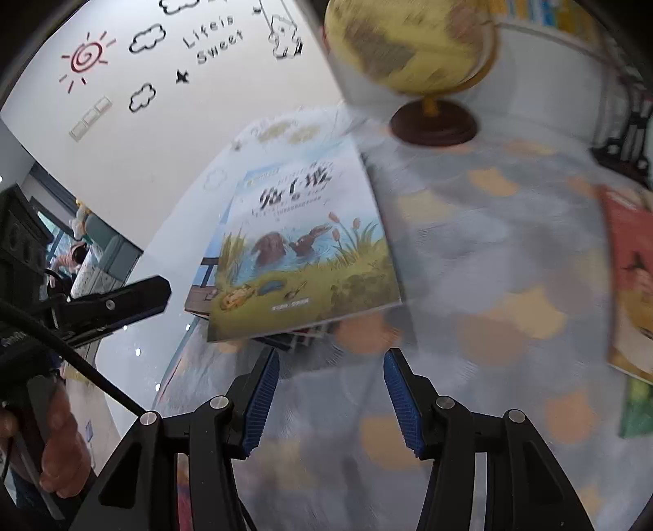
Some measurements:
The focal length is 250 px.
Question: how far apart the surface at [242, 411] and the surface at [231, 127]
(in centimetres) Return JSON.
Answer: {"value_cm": 165.7}

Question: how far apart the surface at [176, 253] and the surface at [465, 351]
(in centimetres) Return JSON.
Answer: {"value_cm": 44.7}

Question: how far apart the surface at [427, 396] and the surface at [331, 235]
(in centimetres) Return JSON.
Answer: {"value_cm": 15.7}

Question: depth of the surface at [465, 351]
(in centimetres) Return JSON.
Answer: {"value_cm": 15.9}

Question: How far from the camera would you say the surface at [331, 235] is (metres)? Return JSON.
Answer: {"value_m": 0.208}

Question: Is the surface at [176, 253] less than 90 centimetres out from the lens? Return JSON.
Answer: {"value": true}

